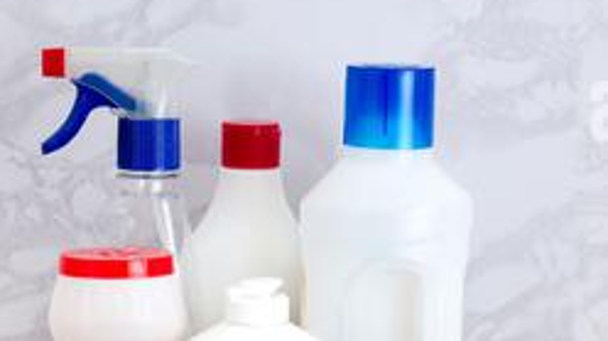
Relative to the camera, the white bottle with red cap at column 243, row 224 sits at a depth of 5.7 ft.
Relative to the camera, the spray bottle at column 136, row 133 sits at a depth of 5.6 ft.
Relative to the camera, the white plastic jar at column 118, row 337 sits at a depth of 5.4 ft.
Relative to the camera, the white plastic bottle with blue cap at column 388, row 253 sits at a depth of 5.4 ft.
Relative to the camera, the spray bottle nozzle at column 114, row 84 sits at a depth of 5.6 ft.
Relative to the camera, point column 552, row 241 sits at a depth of 6.1 ft.
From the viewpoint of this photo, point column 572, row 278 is 6.1 ft away.
